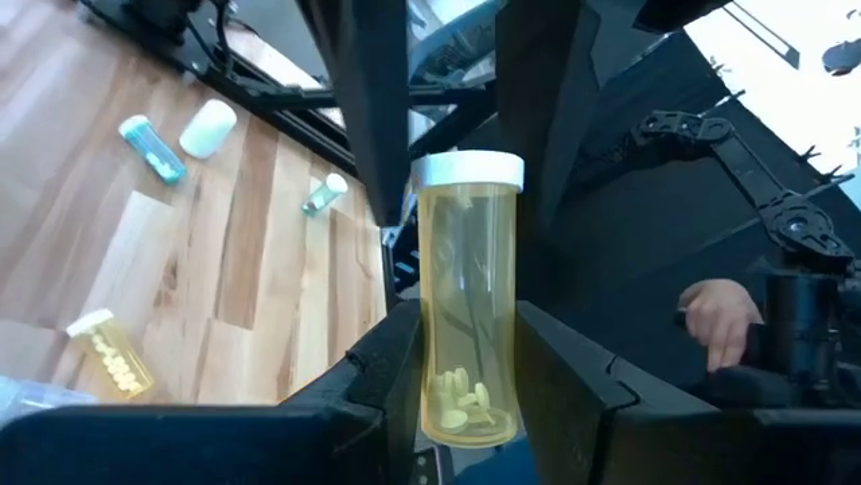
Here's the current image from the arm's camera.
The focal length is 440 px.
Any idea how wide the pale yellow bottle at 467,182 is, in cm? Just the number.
2.1
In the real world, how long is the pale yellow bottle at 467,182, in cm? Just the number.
6.3
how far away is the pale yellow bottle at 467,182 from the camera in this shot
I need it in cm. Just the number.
9.3
